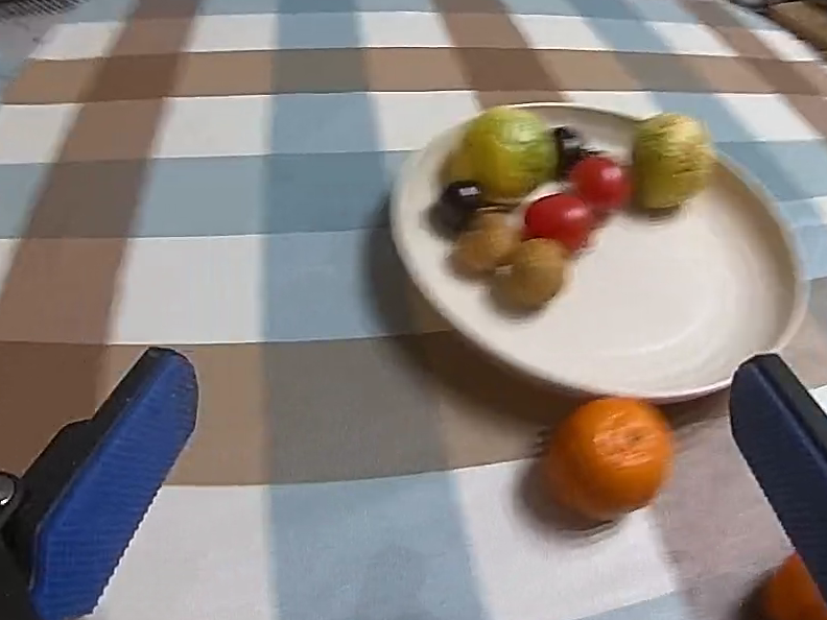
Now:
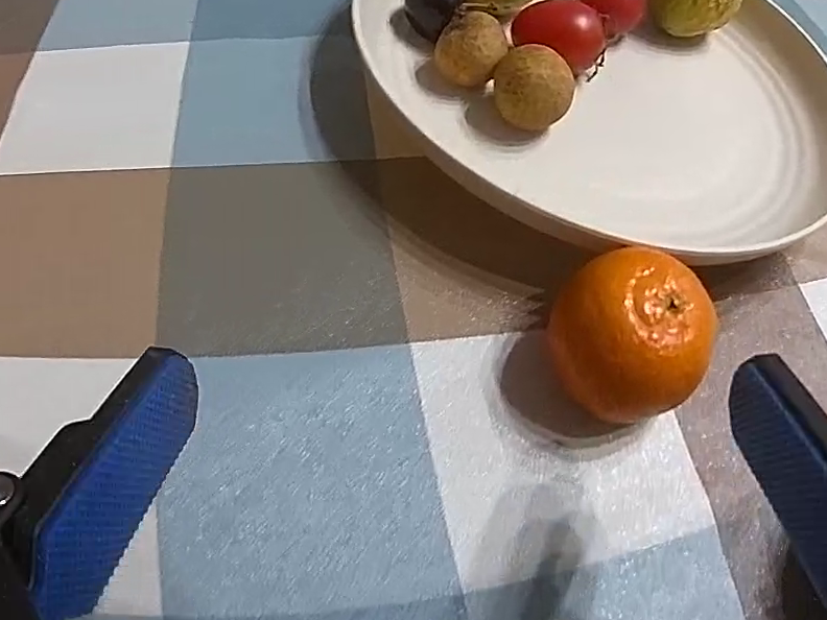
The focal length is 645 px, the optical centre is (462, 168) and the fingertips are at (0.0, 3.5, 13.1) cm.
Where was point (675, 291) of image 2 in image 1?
[640, 427]
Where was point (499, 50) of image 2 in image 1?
[507, 245]
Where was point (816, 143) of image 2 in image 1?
[771, 289]
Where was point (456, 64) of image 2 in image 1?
[474, 256]
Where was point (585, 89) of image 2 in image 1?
[577, 267]
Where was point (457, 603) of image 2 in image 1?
out of view
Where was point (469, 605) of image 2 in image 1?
out of view
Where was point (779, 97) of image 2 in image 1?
[740, 253]
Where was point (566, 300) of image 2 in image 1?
[563, 435]
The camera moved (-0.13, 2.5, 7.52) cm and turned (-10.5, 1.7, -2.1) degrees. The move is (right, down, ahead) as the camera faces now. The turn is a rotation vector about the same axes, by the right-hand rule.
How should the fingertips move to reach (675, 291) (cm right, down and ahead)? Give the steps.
Match in image 1: (640, 427)
Lens distortion: too large to triangulate
Depth by eye ≈ 16.3 cm
Right of the camera ≈ 5.7 cm
Down from the camera ≈ 3.3 cm
Offset = (right, down, depth) − fingertips = (5.7, 3.3, 16.3) − (0.0, 3.5, 13.1) = (5.7, -0.2, 3.2) cm
If I closed now, would that point be between the fingertips? no
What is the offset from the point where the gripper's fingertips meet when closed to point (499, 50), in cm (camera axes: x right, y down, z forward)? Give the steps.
Match in image 1: (507, 245)
Lens distortion: small
Corrected for the turn = (507, 245) rotated by (10.5, -1.7, 2.1) degrees = (487, 128)
Disparity in y = 128 − 50 = 78 px
Pixels from centre = 128 − 168 = -40 px
Depth = (focal length × move down − pixels from centre × move ahead) / disparity = (645 × 2.5 − (-40) × 7.52) / 78 = (1612.5 − (-300.8)) / 78 = 1913.3 / 78 = 24.5 cm
Right of the camera = (x − centre x) × depth / focal length = (499 − 462) × 24.5 / 645 = 1.4 cm
Down from the camera = (y − centre y) × depth / focal length = (50 − 168) × 24.5 / 645 = -4.5 cm
Offset = (right, down, depth) − fingertips = (1.4, -4.5, 24.5) − (0.0, 3.5, 13.1) = (1.4, -8.0, 11.4) cm
If I closed now, would that point be between the fingertips? no
